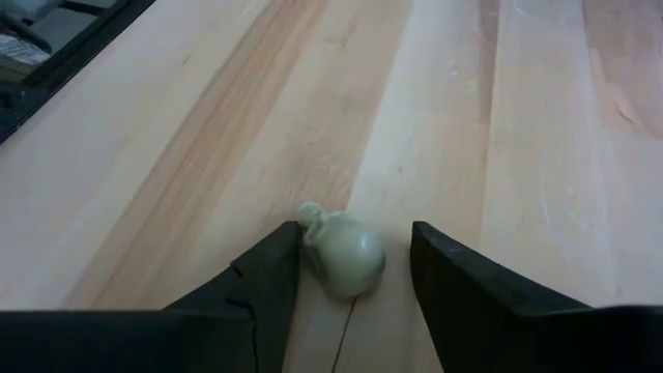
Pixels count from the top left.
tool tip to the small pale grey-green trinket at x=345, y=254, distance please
1.7 cm
